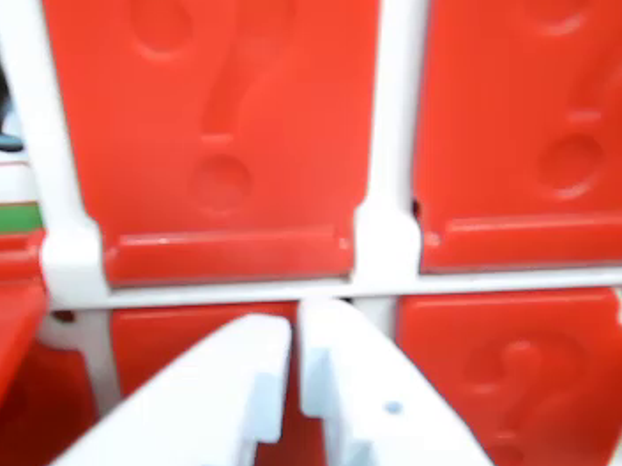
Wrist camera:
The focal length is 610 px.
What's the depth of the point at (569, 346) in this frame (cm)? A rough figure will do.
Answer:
Estimated at 7 centimeters.
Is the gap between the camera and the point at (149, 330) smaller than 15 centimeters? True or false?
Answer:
True.
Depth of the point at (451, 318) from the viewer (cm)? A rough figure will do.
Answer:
7 centimeters from the camera.
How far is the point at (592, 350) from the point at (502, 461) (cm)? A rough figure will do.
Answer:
Roughly 2 centimeters.
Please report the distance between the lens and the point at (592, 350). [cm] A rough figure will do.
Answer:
Roughly 7 centimeters.
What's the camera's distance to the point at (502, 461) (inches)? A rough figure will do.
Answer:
It's roughly 3 inches from the lens.
